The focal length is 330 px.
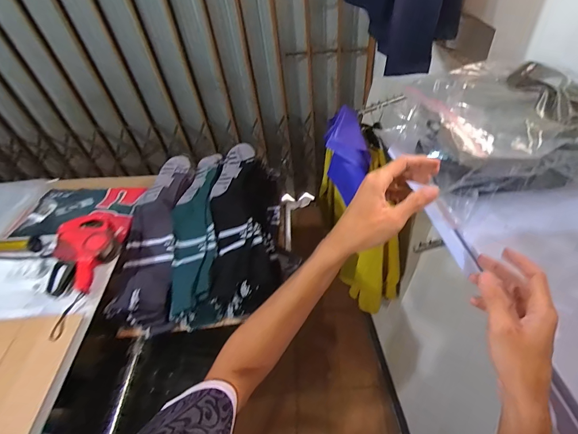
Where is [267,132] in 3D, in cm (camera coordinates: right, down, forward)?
(-11.4, -49.0, 194.1)

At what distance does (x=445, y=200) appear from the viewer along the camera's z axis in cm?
55.4

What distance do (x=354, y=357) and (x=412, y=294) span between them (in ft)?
1.681

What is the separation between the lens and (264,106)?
1.849 metres

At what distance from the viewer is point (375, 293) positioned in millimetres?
1255

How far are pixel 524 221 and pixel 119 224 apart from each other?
3.380ft

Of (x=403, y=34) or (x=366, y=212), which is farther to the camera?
(x=403, y=34)

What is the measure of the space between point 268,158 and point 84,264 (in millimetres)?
1377

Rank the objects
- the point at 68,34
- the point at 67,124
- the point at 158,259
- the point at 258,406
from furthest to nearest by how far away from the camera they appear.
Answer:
the point at 67,124
the point at 68,34
the point at 258,406
the point at 158,259

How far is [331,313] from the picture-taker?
1683 millimetres

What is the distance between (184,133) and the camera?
6.530 feet

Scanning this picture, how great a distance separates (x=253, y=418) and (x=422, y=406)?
70.3 centimetres

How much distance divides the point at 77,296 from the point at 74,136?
155.0 cm

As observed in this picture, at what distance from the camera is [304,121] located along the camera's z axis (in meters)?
1.912

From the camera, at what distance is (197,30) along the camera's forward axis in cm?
159.6

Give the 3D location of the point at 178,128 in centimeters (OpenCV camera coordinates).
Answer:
(-61.4, -50.3, 195.6)

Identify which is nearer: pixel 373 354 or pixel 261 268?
pixel 261 268

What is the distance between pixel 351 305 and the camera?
1.675m

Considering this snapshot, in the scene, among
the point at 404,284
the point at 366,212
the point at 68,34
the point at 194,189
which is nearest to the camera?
the point at 366,212

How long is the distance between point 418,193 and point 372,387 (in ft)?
4.462

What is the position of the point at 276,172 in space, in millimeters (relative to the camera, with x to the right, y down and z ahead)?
(-35, -146, 1115)

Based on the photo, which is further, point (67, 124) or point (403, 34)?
point (67, 124)

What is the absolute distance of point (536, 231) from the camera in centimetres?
50.4
